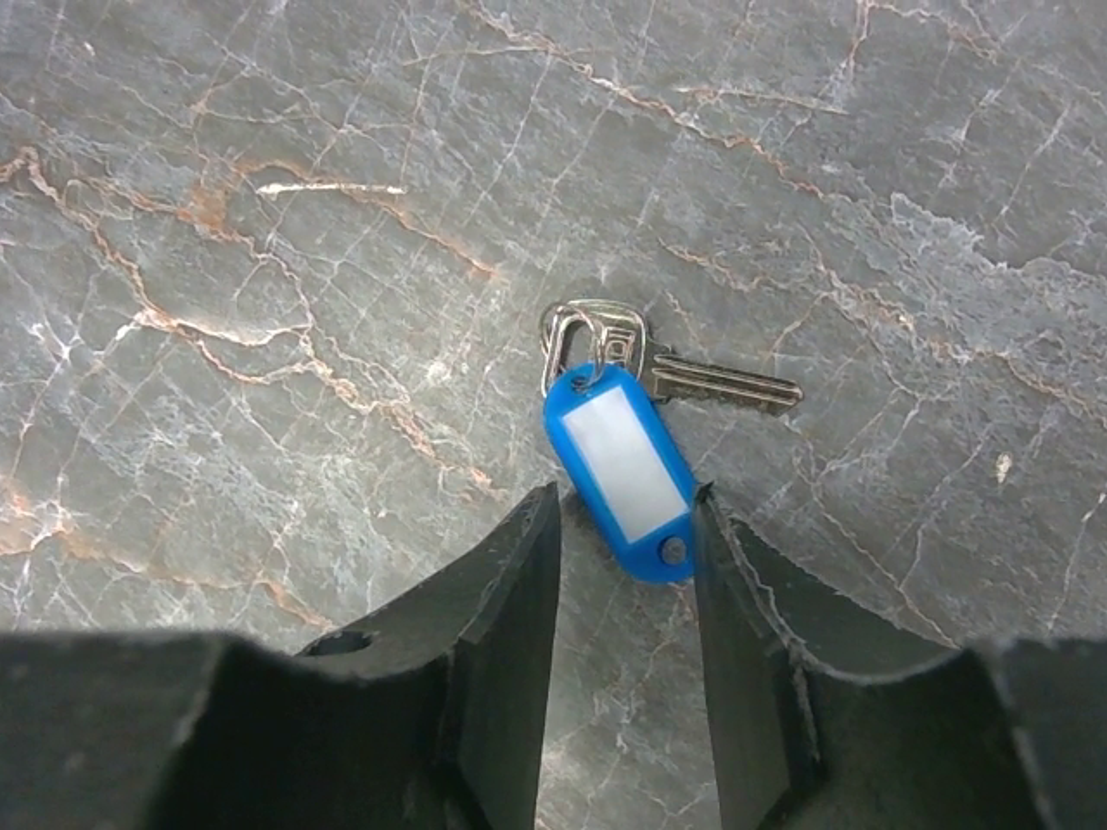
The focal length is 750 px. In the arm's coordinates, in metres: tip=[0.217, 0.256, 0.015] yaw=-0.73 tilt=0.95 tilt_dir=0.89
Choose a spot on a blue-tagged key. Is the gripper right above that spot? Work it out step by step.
Blue-tagged key: at (618, 453)
Going straight down, the gripper lands at: (624, 501)
Error right in the picture ≈ -0.001 m
Error up in the picture ≈ 0.010 m
Picture right, in the arm's axes = (cos(yaw), sin(yaw)) = (cos(-0.73), sin(-0.73)) = (0.745, -0.667)
Picture up, in the arm's axes = (-sin(yaw), cos(yaw)) = (0.667, 0.745)
Move = error right × picture right + error up × picture up = -0.001 × (0.745, -0.667) + 0.010 × (0.667, 0.745) = (0.006, 0.008) m
New position = tip + move = (0.217, 0.256) + (0.006, 0.008) = (0.223, 0.264) m
Length of the move = √(0.006² + 0.008²) = 0.010 m
Lined up (within 0.02 m)? 0.010 < 0.02, so yes
